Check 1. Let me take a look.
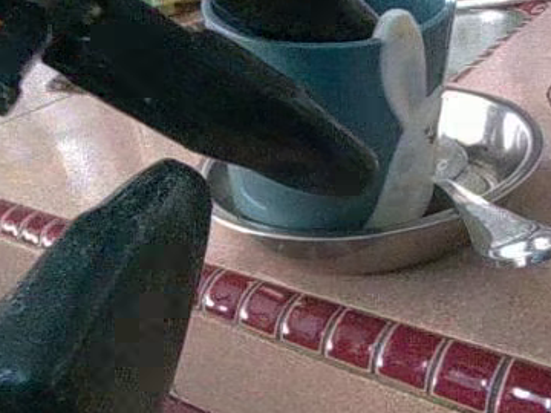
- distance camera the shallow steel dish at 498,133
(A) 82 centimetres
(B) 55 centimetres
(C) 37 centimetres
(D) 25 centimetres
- D
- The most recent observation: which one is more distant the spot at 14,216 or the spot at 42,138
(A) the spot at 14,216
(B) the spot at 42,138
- B
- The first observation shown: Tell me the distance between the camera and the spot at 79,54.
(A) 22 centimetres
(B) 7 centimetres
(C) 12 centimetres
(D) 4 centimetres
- C
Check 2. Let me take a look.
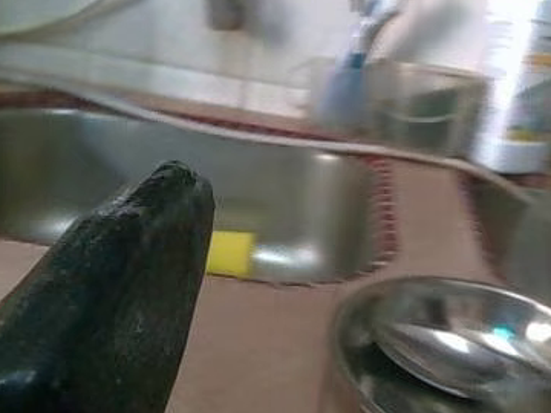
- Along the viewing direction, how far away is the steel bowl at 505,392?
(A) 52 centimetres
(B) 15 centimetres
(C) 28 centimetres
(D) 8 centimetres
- C
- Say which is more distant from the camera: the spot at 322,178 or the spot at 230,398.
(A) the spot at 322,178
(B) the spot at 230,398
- A
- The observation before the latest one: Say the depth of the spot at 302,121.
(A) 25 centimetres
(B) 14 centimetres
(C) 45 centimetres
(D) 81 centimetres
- B
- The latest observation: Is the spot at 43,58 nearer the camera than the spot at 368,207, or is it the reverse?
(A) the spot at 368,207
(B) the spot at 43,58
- A
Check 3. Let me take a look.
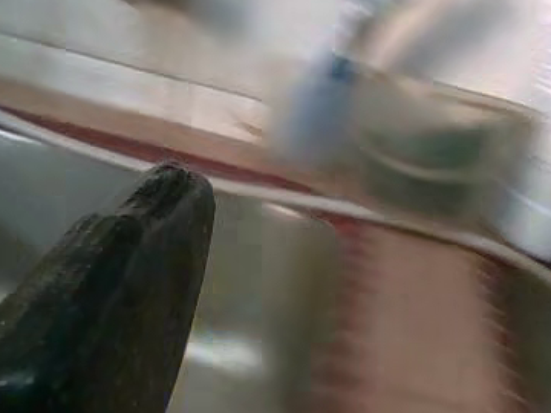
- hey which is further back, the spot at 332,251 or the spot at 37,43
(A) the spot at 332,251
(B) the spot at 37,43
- B
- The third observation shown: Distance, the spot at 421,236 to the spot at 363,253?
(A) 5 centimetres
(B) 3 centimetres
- A
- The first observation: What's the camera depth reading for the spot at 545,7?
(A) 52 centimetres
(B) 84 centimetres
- A
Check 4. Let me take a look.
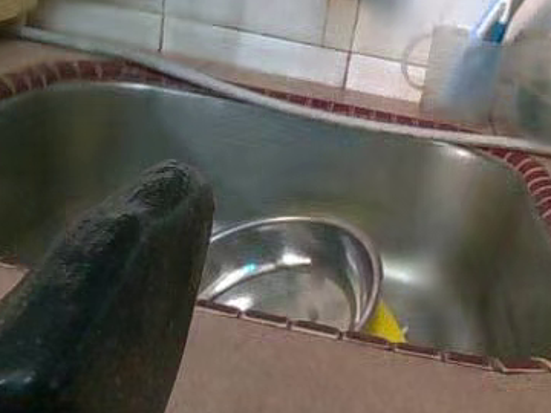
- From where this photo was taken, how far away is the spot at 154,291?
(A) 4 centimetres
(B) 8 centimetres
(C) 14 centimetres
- B
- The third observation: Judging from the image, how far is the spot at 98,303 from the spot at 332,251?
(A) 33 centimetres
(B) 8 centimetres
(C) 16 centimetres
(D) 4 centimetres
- A
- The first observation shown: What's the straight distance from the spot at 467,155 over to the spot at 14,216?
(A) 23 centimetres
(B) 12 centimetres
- A
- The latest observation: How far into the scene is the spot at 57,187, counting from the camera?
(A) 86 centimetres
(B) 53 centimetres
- B
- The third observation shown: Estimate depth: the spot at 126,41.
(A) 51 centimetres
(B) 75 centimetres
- A
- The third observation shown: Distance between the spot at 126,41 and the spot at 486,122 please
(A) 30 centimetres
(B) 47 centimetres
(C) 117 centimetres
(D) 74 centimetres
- A
